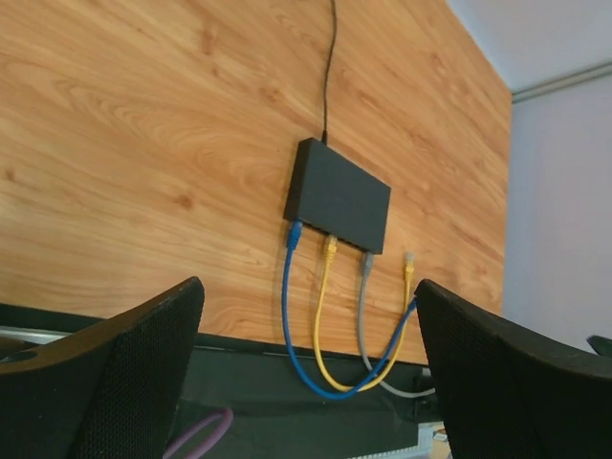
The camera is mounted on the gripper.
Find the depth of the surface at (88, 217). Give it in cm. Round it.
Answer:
29 cm or so.
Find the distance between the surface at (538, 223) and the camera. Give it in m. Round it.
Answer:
Maybe 0.87 m.
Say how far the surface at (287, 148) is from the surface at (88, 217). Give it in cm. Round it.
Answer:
Somewhere around 22 cm.
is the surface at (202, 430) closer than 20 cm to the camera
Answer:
nope
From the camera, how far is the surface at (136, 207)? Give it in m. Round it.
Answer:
Depth: 0.32 m.
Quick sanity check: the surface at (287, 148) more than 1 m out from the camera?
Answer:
nope
